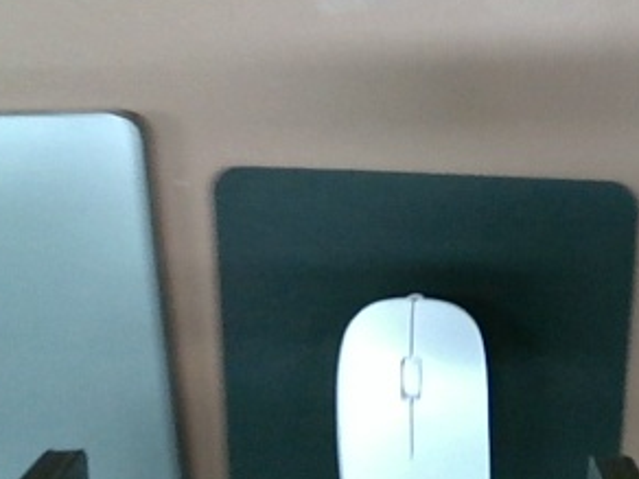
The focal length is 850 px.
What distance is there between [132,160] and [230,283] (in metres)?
0.062

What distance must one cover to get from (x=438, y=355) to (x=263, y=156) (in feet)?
0.327

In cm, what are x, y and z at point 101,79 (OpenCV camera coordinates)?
(-8.4, -6.2, 33.1)

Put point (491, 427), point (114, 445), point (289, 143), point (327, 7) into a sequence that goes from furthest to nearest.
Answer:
point (114, 445) > point (491, 427) > point (289, 143) > point (327, 7)

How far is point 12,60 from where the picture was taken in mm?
336

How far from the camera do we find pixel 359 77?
0.308 meters

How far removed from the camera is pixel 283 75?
0.314 meters

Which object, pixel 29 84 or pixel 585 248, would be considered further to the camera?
pixel 29 84

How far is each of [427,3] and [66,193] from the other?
15.8 centimetres

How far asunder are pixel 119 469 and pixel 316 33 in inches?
7.98

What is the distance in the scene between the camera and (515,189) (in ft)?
1.012

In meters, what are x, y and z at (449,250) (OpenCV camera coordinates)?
(0.050, 0.004, 0.322)

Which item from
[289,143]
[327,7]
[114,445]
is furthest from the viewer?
[114,445]

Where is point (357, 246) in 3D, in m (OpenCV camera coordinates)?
(0.015, 0.002, 0.330)

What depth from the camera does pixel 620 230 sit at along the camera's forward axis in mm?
305

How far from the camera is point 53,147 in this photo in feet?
1.099

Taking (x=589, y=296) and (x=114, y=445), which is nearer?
(x=589, y=296)

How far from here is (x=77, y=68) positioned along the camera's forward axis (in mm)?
332

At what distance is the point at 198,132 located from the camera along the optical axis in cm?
32.9

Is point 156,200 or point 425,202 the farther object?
point 156,200

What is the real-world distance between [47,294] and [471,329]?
0.171 m

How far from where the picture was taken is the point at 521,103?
0.298 metres

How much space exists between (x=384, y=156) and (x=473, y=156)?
3.3 cm
